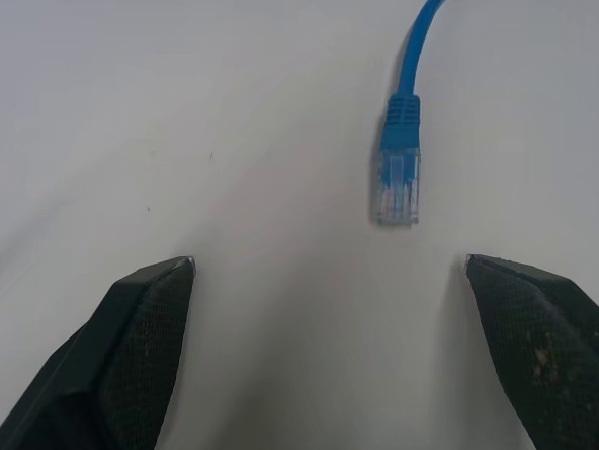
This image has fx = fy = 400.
### the surface at 120,307 further from lens than the surface at 198,356
True or false?
False

### what is distance between the surface at 203,153 and the surface at 263,278
4.5 centimetres

### The surface at 298,378 is how far from the camera?
9.7 centimetres

### what is distance of the surface at 263,278 to the camera
10.8 centimetres

### Is the surface at 378,319 located more distant from the camera compared to the surface at 203,153? True or false?
False

### what is distance between the surface at 378,319 and the surface at 298,378
2.5 centimetres

